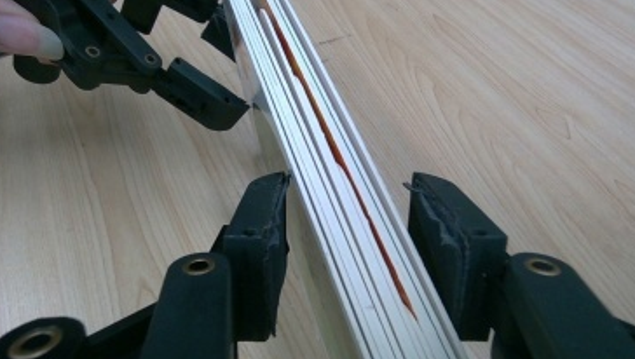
Q: Give the depth of the spot at pixel column 4, row 270 relative to the camera. (in inches) Use a full sentence.
A: Along the camera's viewing axis, the spot at pixel column 4, row 270 is 8.1in out.
Q: Give the depth of the spot at pixel column 163, row 21 relative to the camera. (in inches) Use a full sentence.
A: Along the camera's viewing axis, the spot at pixel column 163, row 21 is 12.9in out.
Q: Give the depth of the spot at pixel column 477, row 89 relative to the camera. (in inches) Use a full sentence.
A: Along the camera's viewing axis, the spot at pixel column 477, row 89 is 11.1in out.
